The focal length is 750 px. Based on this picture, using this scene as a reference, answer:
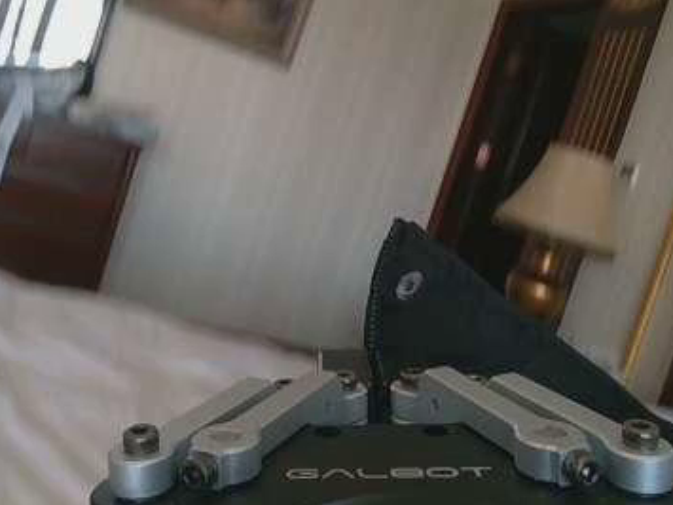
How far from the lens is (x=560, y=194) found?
2.536 meters

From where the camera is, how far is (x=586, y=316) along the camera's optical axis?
2764mm

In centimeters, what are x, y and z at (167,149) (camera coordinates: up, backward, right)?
(48.1, -342.2, -78.2)

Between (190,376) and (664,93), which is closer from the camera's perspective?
(190,376)

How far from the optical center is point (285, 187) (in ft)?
12.032

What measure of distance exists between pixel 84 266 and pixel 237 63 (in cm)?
119.4

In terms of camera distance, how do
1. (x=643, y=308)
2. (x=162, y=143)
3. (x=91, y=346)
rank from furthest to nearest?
(x=162, y=143) > (x=643, y=308) > (x=91, y=346)

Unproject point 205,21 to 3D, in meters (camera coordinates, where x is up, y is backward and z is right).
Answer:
(1.056, -3.337, -0.601)

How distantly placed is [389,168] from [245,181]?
0.760 m

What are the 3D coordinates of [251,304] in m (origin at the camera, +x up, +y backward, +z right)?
(-0.252, -3.742, -0.426)

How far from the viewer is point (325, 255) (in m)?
3.826

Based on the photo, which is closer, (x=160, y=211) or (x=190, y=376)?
(x=190, y=376)

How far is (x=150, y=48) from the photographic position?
10.797 ft

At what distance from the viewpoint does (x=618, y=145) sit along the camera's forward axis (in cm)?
280.6

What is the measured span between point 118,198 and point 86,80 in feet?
1.807

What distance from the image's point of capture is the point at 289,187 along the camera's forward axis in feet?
12.058

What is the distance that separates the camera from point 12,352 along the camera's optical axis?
1147 millimetres

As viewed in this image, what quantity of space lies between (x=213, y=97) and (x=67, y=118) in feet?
2.599

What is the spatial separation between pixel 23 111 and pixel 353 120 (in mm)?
1614

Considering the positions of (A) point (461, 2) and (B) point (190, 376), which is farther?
(A) point (461, 2)

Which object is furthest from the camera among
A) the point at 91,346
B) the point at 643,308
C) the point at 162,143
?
the point at 162,143

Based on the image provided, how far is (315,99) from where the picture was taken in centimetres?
361.9

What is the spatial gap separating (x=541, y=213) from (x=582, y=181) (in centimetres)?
17.8
